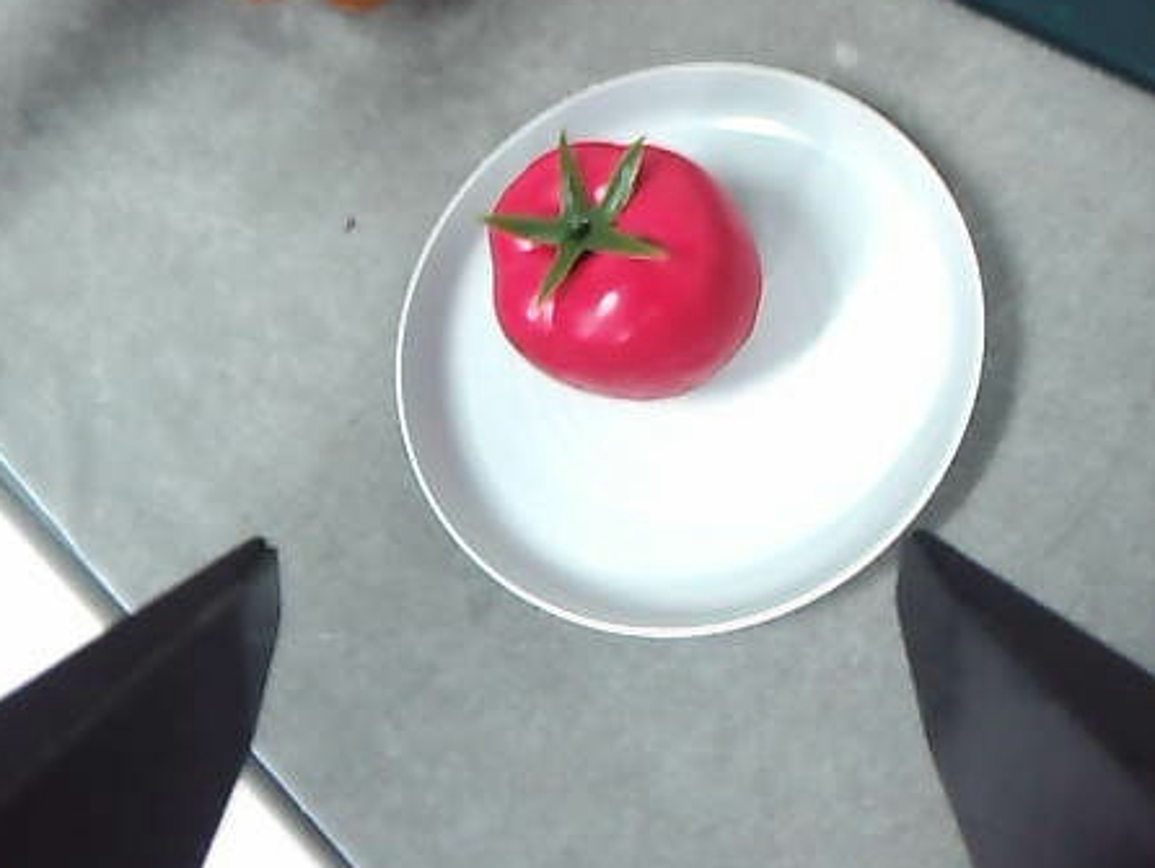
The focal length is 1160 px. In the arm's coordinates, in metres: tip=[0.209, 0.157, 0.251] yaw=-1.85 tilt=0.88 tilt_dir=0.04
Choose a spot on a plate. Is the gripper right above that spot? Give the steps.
Plate: pixel (827, 454)
Spot straight below the gripper: (882, 746)
Offset right in the image ≈ -0.007 m
Offset up in the image ≈ 0.079 m
Image right, in the arm's axes = (cos(yaw), sin(yaw)) = (cos(-1.85), sin(-1.85)) = (-0.276, -0.961)
Image up, in the arm's axes = (-sin(yaw), cos(yaw)) = (0.961, -0.276)
Move = offset right × image right + offset up × image up = -0.007 × (-0.276, -0.961) + 0.079 × (0.961, -0.276) = (0.078, -0.015) m
Goal = tip + move = (0.209, 0.157) + (0.078, -0.015) = (0.287, 0.142) m
Length of the move = √(0.078² + (-0.015)²) = 0.079 m
Lined up (within 0.02 m)? 0.079 ≥ 0.02, so no
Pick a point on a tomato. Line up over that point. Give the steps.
Tomato: pixel (625, 270)
Spot straight below the gripper: (882, 746)
Offset right in the image ≈ -0.049 m
Offset up in the image ≈ 0.119 m
Image right, in the arm's axes = (cos(yaw), sin(yaw)) = (cos(-1.85), sin(-1.85)) = (-0.276, -0.961)
Image up, in the arm's axes = (-sin(yaw), cos(yaw)) = (0.961, -0.276)
Move = offset right × image right + offset up × image up = -0.049 × (-0.276, -0.961) + 0.119 × (0.961, -0.276) = (0.128, 0.014) m
Goal = tip + move = (0.209, 0.157) + (0.128, 0.014) = (0.337, 0.171) m
Length of the move = √(0.128² + 0.014²) = 0.129 m
Lined up before moving (within 0.02 m)? 0.129 ≥ 0.02, so no
